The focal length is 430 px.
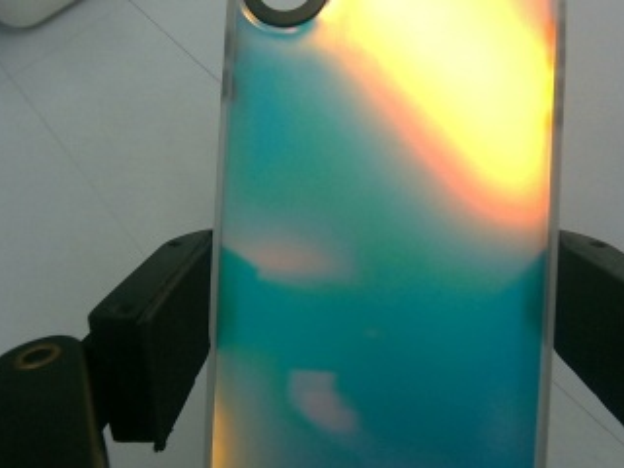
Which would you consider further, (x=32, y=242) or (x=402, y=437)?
(x=32, y=242)

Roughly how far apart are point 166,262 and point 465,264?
0.176 ft

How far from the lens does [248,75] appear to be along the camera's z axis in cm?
7.9

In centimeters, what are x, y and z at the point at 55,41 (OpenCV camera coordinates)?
(-17.0, -12.8, 29.2)

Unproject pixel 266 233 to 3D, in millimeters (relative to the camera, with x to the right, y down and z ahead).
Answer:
(-8, 0, 80)

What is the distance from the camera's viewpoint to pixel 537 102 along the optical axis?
0.247 ft

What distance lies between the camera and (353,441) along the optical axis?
80mm

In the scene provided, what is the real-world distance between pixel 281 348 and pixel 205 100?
0.20 metres

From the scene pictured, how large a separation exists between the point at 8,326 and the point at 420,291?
8.46 inches

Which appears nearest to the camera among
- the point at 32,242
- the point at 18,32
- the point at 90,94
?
the point at 32,242

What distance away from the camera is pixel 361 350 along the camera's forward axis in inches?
3.08

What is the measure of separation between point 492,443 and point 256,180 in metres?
0.07

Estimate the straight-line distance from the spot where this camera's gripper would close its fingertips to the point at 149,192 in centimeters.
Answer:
15.8

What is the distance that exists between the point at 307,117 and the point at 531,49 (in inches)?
1.70

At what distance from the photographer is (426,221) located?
0.08 metres

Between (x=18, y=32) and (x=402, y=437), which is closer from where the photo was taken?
(x=402, y=437)

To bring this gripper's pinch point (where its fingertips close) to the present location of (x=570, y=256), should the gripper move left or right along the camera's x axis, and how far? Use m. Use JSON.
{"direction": "right", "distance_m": 0.032}

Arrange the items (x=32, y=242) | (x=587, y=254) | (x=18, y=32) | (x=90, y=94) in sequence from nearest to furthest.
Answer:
(x=587, y=254), (x=32, y=242), (x=90, y=94), (x=18, y=32)

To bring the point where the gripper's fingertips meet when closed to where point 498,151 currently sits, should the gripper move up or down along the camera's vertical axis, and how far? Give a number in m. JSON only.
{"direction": "up", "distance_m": 0.022}

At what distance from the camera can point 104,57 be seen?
0.28m

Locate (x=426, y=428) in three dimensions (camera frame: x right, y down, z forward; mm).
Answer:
(21, 36, 77)

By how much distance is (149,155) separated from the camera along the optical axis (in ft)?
0.79

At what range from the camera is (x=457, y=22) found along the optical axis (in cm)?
7.6

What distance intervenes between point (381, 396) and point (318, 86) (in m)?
0.06

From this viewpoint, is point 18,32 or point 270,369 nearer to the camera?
point 270,369

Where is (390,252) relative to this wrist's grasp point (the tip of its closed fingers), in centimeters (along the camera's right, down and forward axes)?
(-0.1, -0.3, -3.4)

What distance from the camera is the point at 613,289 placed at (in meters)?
0.07
